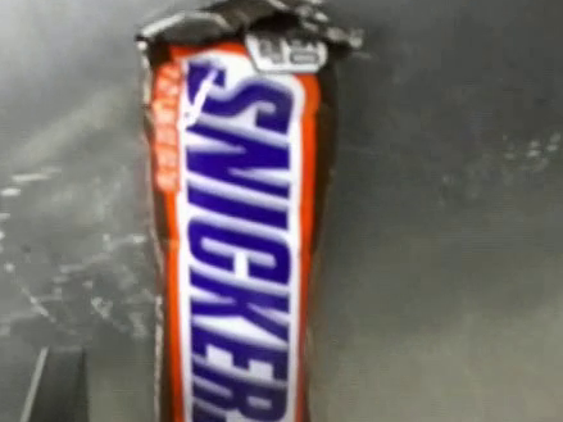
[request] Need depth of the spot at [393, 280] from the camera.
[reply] 7.2in
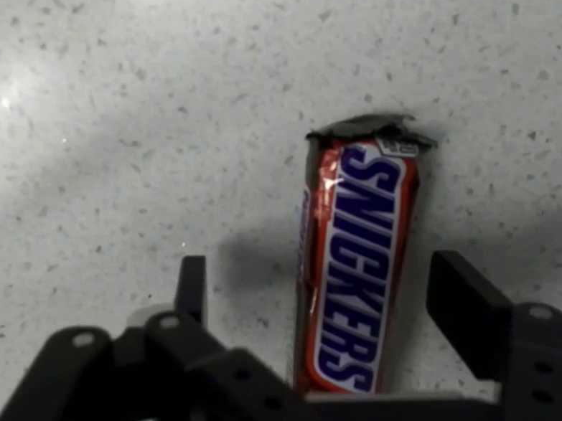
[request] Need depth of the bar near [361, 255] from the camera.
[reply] 6.1in
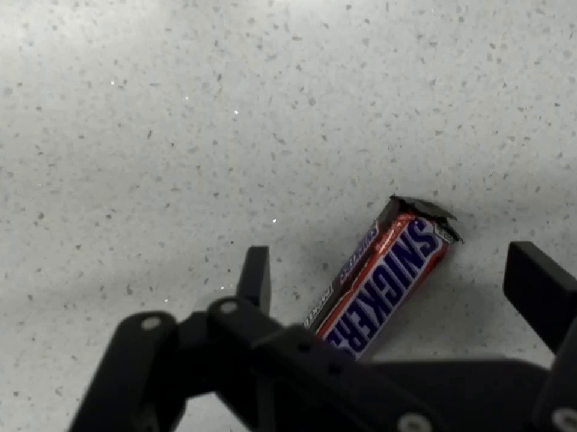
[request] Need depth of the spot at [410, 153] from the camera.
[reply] 7.7in
